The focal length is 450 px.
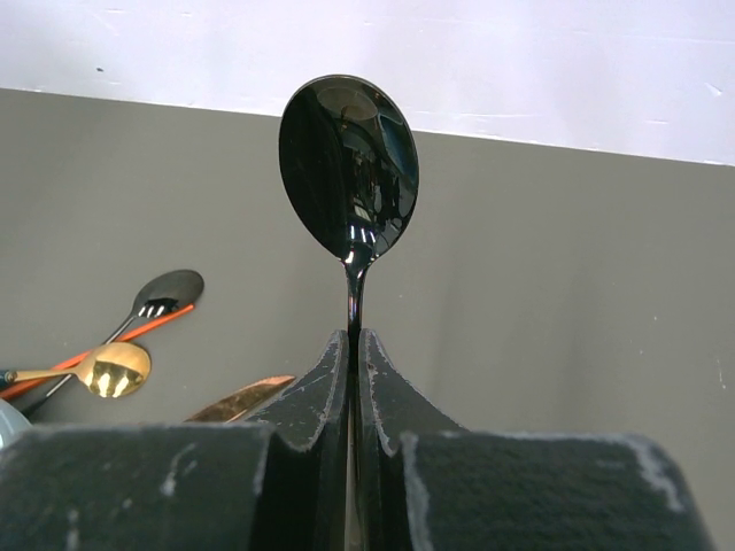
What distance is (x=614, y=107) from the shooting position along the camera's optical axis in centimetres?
34.4

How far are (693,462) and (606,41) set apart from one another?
0.276 meters

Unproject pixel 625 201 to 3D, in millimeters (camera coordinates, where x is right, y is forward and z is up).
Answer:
(205, 354, 62)

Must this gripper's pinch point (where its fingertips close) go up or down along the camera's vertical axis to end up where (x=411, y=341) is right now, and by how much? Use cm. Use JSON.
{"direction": "down", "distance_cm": 2.4}

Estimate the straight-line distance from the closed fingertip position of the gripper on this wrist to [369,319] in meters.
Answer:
0.182

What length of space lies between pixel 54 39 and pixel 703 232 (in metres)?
0.595

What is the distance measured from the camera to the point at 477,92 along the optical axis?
363mm

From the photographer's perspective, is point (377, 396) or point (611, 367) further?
point (611, 367)

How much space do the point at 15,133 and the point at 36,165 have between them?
63mm

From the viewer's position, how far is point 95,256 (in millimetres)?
383

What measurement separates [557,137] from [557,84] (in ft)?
0.169

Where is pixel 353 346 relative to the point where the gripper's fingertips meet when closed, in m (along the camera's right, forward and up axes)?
(0.000, -0.020, 0.001)

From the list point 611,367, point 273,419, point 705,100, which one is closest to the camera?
point 273,419

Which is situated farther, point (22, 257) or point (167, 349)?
point (22, 257)

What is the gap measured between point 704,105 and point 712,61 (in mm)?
36

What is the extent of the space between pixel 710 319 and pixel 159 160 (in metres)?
0.473

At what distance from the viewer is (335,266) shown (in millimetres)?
354

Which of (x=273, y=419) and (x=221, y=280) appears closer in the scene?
(x=273, y=419)

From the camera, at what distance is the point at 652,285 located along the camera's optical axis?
32.0 cm

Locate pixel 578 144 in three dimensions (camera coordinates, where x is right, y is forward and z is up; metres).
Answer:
(0.179, 0.380, 0.115)

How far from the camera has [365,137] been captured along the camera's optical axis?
0.117 metres

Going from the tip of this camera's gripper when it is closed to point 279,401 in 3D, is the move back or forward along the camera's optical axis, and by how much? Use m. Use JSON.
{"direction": "back", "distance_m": 0.060}

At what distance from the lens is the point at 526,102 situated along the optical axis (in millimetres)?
359

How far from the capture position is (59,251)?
389 millimetres

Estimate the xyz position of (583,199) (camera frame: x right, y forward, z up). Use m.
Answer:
(0.174, 0.359, 0.064)

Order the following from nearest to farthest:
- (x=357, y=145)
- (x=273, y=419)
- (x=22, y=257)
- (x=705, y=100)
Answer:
(x=273, y=419) < (x=357, y=145) < (x=705, y=100) < (x=22, y=257)

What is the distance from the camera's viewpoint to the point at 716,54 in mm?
295
